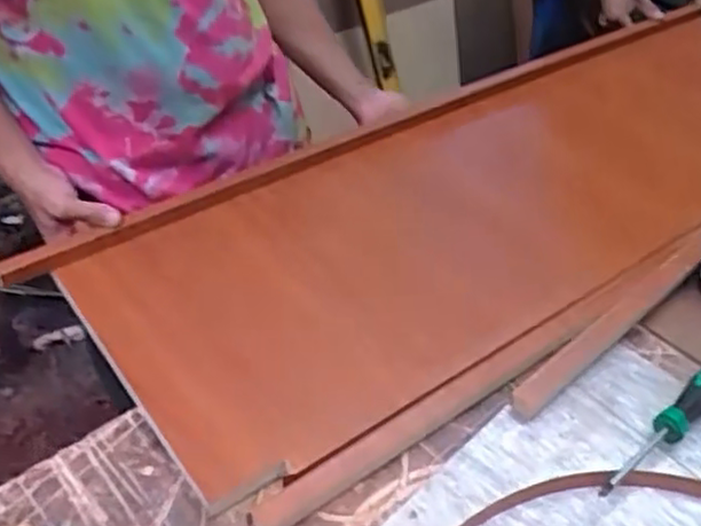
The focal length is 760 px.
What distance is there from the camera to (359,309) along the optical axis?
775 mm

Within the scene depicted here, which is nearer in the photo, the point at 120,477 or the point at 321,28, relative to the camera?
the point at 120,477

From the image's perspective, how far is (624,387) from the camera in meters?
0.696

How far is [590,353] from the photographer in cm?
71.1

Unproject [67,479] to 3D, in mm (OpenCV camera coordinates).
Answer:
(-228, 174, 646)

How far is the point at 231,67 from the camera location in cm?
88.5

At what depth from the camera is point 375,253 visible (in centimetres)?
84.0

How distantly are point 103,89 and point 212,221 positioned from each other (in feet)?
0.608

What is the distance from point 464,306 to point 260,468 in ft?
0.806

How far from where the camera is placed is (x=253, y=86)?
3.133ft

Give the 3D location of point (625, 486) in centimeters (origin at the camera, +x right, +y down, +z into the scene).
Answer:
(22.2, 18.0, 60.5)

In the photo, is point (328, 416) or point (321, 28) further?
point (321, 28)

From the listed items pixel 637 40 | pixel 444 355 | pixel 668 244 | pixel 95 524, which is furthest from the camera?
pixel 637 40

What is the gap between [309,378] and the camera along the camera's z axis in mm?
710

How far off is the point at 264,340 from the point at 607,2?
0.866 m

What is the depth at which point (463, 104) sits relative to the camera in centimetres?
105.7

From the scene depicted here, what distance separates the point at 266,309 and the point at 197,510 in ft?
0.752

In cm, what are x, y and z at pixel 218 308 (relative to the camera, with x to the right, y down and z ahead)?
(-13.4, 4.6, 79.5)

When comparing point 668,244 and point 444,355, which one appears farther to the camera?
point 668,244

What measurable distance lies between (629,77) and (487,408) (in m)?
0.670

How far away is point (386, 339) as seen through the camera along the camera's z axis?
2.405ft

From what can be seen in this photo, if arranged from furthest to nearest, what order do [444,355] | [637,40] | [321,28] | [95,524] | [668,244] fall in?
[637,40] → [321,28] → [668,244] → [444,355] → [95,524]

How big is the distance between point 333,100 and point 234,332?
18.73 inches
